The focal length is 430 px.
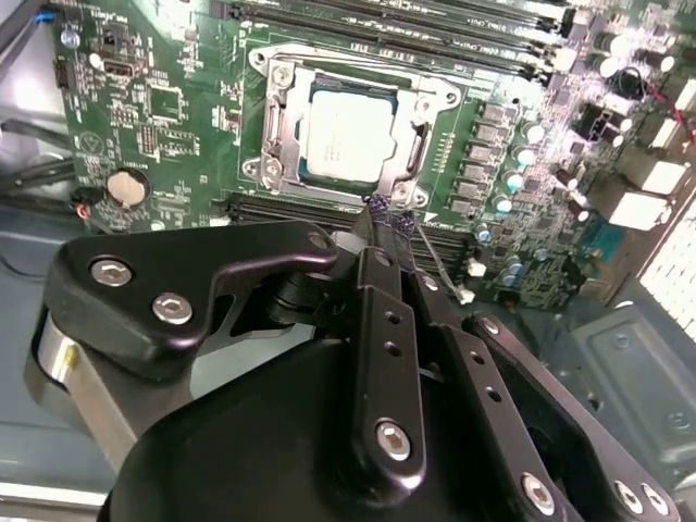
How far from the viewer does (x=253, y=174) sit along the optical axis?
9.20 inches

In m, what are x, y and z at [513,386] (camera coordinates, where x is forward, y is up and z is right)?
(0.104, -0.031, 0.041)

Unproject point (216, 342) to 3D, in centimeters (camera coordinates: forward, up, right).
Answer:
(9.4, -1.8, -2.8)

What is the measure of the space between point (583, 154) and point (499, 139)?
1.84 inches

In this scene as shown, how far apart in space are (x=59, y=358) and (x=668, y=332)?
0.24 m

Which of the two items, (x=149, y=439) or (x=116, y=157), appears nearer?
(x=149, y=439)

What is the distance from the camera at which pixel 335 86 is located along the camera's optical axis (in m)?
0.20

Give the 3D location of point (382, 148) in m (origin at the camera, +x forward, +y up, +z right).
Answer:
(0.217, 0.055, 0.018)

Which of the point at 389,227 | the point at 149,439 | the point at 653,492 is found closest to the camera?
the point at 149,439

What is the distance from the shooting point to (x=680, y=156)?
204 mm

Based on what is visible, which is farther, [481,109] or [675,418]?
[481,109]

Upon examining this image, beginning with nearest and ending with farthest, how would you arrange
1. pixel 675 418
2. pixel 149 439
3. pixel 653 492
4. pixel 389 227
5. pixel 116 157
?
pixel 149 439 → pixel 653 492 → pixel 389 227 → pixel 675 418 → pixel 116 157

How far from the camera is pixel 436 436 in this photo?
7.6 centimetres

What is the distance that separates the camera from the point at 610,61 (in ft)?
0.63

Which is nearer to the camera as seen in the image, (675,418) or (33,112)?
(675,418)

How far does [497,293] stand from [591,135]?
0.11m

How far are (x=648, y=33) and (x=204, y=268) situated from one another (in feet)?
0.73

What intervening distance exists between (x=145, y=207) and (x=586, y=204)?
25.0 centimetres

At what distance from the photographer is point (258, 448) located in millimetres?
61

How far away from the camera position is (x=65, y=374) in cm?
7.4

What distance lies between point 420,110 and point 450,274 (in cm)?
10.2

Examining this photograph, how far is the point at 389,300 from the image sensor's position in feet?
0.32

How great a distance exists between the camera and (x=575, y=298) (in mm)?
266
